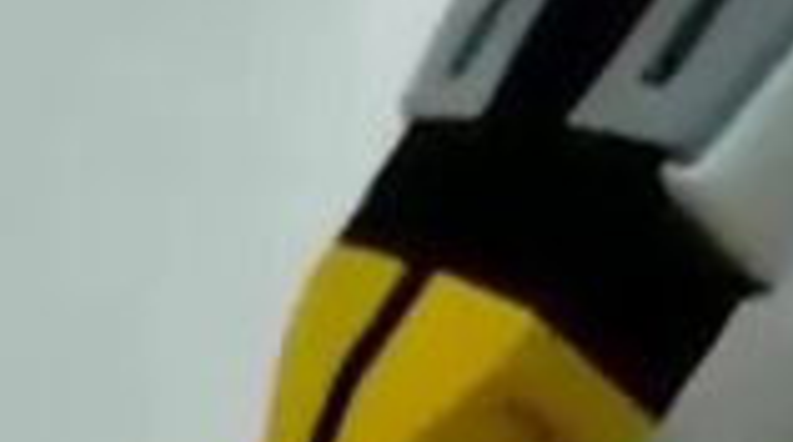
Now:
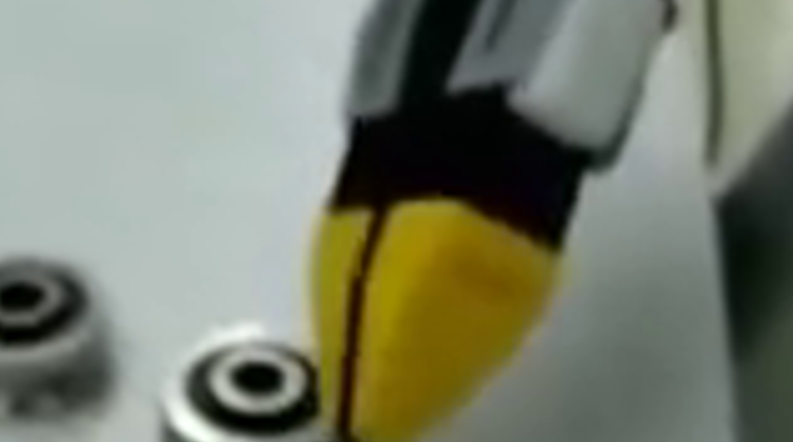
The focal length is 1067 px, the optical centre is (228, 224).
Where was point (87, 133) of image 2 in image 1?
[237, 292]
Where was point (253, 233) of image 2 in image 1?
out of view
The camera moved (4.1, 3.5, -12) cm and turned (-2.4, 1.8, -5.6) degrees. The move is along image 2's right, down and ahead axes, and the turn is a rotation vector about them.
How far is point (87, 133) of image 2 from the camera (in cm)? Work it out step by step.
In image 1: (237, 292)
Lens distortion: small
With the camera's turn undone = (237, 292) rotated by (2.4, -1.8, 5.6) degrees = (199, 246)
Parallax in y = 246 − 133 = 113 px
Pixels from centre = 246 − 224 = 22 px
Depth = (focal length × move down − pixels from centre × move ahead) ÷ parallax = (1067 × 3.5 − 22 × (-12)) ÷ 113 = (3734.5 − (-264)) ÷ 113 = 3998.5 ÷ 113 = 35.4 cm
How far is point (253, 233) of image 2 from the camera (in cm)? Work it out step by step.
In image 1: out of view, so can't triangulate
Estimated depth ≈ 30.7 cm
